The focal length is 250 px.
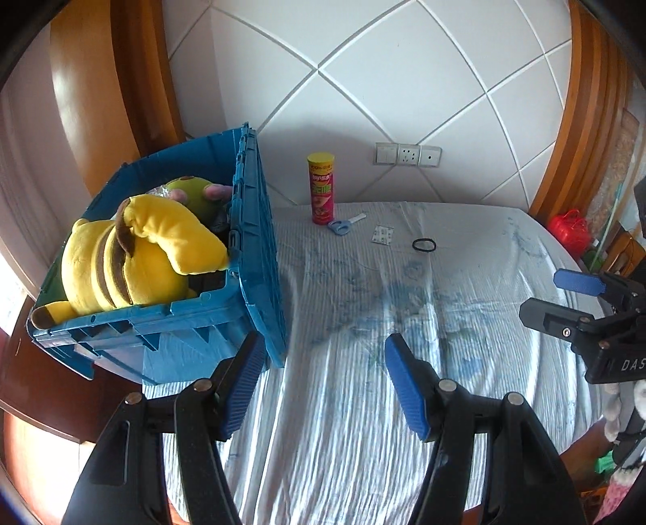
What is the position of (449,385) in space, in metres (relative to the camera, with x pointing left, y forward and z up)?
(-0.046, 0.075, -0.041)

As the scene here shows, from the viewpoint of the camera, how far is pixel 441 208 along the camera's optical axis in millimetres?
775

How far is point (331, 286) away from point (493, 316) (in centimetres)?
41.3

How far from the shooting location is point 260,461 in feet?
1.081

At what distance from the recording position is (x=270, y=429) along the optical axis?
1.218ft

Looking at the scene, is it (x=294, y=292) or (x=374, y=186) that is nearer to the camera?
(x=294, y=292)

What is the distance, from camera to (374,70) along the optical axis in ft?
1.797

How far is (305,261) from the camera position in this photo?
63.1cm

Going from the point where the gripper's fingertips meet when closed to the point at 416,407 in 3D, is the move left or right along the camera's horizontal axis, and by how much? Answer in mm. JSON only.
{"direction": "right", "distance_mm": 33}

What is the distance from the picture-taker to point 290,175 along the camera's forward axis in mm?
814

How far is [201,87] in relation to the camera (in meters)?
0.529

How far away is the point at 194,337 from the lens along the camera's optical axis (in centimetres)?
26.5

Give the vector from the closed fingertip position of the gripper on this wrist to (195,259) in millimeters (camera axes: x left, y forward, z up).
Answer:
(109, 64, 47)

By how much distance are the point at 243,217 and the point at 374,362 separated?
1.166 feet

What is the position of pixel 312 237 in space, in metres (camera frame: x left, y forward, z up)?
(0.028, 0.691, 0.100)

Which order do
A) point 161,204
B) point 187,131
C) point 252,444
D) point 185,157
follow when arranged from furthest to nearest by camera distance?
point 187,131 → point 185,157 → point 252,444 → point 161,204

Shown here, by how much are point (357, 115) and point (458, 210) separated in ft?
1.568

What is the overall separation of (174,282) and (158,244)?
0.045 metres

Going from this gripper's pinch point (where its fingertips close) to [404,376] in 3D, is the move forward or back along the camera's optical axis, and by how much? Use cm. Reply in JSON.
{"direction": "back", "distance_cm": 4.2}

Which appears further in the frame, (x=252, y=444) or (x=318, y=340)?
(x=318, y=340)

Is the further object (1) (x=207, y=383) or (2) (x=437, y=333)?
(2) (x=437, y=333)

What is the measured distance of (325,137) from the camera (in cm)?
71.8

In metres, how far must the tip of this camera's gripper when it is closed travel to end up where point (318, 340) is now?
0.374

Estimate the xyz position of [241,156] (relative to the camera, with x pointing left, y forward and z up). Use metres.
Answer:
(0.142, 0.386, 0.204)

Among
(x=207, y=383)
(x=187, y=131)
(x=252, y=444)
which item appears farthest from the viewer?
(x=187, y=131)

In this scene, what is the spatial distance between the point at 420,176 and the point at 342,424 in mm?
850

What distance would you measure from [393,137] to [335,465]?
2.959 feet
